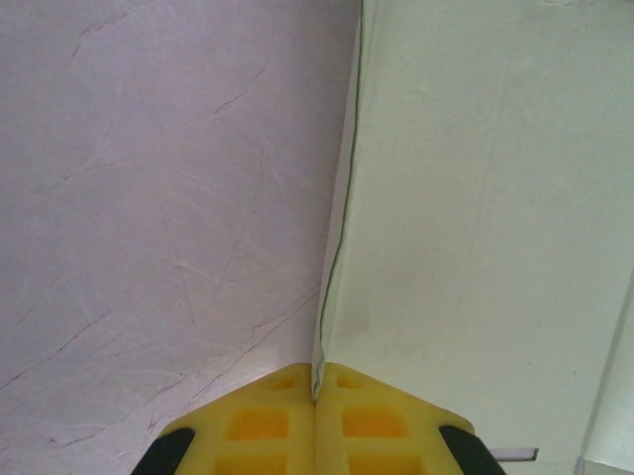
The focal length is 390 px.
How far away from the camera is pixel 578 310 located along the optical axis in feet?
0.402

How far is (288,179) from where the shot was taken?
3.92 inches

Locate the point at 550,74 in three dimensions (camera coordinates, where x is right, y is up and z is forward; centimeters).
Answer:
(6.5, 4.5, 10.5)

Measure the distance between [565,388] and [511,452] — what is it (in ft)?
0.092

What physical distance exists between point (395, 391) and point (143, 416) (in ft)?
0.233

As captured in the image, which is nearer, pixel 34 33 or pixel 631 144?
pixel 34 33

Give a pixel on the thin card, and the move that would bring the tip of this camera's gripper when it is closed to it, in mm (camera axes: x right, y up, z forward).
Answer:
(475,198), offset (45, 46, 15)

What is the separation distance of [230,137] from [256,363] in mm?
61

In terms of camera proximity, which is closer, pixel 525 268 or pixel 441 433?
pixel 441 433

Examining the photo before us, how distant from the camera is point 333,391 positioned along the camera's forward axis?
75 mm

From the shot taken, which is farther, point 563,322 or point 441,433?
point 563,322

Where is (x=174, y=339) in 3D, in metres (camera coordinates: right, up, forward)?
(-0.036, -0.027, 0.102)

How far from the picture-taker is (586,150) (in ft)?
0.366

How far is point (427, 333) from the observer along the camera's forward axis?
114 millimetres

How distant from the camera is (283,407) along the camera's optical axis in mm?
70

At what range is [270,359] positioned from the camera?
10.8cm

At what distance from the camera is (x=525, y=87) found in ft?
0.343
